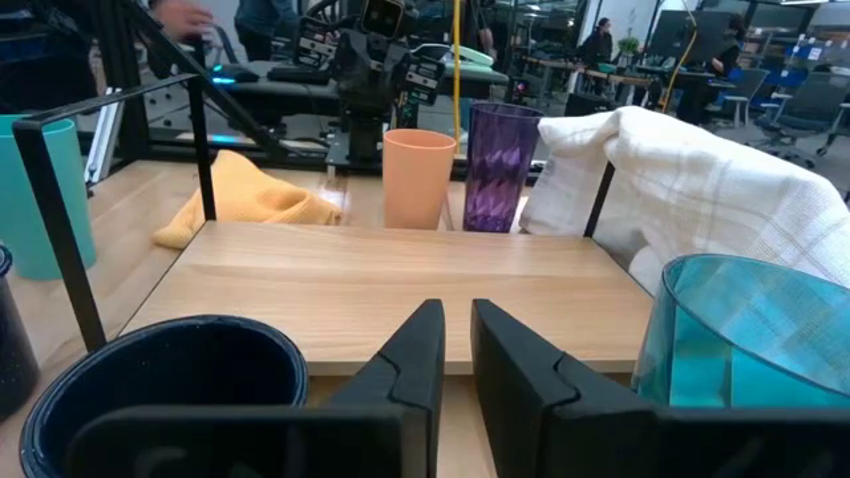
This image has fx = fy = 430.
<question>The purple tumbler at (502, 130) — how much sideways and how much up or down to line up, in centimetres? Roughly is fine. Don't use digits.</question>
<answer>right eight centimetres; up zero centimetres</answer>
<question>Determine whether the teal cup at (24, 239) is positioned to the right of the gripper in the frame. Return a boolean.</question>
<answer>false</answer>
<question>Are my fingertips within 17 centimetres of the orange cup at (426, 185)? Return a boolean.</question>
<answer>false</answer>
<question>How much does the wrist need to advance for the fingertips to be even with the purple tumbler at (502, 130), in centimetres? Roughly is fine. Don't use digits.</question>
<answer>forty centimetres</answer>
